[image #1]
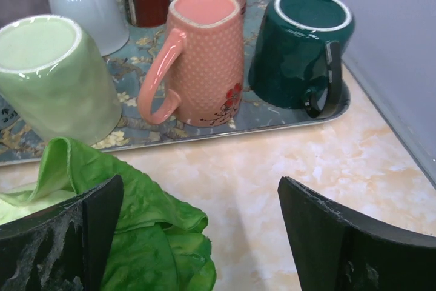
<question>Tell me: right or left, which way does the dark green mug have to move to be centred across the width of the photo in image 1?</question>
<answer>Left</answer>
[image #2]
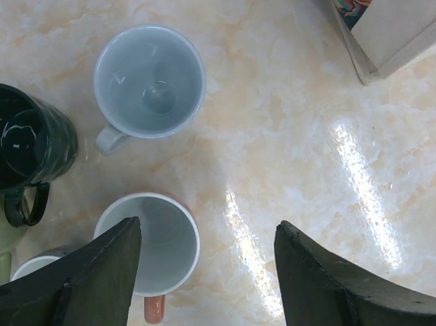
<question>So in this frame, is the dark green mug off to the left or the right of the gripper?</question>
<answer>Left</answer>
